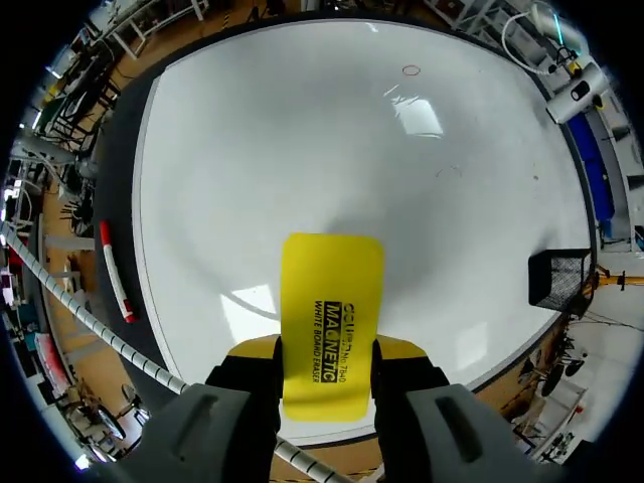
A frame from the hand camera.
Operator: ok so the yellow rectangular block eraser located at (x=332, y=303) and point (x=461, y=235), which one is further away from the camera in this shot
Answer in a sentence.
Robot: As for the yellow rectangular block eraser located at (x=332, y=303) and point (x=461, y=235), the farther away is point (x=461, y=235).
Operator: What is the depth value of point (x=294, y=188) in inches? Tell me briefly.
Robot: Measured from the camera, point (x=294, y=188) is 7.1 in away.
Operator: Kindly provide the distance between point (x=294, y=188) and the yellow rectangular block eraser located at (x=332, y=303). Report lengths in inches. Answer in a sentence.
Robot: In the real scene, point (x=294, y=188) and the yellow rectangular block eraser located at (x=332, y=303) are separated by 4.6 in, point to point.
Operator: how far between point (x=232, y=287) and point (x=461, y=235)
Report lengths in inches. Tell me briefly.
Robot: From point (x=232, y=287) to point (x=461, y=235) it is 8.9 in.
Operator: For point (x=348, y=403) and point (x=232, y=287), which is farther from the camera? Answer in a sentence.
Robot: Given point (x=348, y=403) and point (x=232, y=287), the farther one from the lens is point (x=232, y=287).
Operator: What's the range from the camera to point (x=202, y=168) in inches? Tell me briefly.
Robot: Point (x=202, y=168) has a depth from the camera of 7.0 in.
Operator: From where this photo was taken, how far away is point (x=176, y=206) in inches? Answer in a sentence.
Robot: Relative to the camera, point (x=176, y=206) sits at a depth of 6.9 in.
